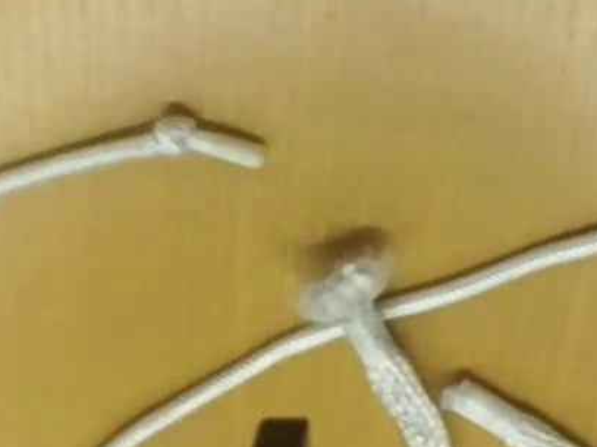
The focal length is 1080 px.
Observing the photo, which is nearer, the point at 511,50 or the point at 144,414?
the point at 511,50

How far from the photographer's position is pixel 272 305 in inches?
13.18

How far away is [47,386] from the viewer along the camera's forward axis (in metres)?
0.355

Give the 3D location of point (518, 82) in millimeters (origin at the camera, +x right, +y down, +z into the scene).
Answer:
(61, -39, 295)

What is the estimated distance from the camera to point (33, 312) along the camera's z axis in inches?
13.52

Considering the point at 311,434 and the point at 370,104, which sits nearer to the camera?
the point at 370,104

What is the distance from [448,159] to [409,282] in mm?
42

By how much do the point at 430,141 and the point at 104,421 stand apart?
146 millimetres

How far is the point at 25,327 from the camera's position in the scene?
0.346 metres

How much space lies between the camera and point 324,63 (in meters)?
0.297

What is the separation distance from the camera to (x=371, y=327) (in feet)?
1.065

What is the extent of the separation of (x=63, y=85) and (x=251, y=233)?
0.067 meters

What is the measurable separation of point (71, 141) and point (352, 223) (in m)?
0.083

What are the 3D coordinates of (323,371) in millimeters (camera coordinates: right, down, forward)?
(8, 48, 342)

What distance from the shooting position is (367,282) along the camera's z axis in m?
0.320

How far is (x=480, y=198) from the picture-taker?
31.2 cm

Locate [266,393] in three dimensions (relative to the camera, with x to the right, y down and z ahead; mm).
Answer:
(-10, 55, 348)

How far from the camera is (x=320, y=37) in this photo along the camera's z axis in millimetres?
294

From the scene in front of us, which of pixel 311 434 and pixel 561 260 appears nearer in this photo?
pixel 561 260

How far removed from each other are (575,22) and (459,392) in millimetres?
122

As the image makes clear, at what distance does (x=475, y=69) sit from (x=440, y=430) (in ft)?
0.389
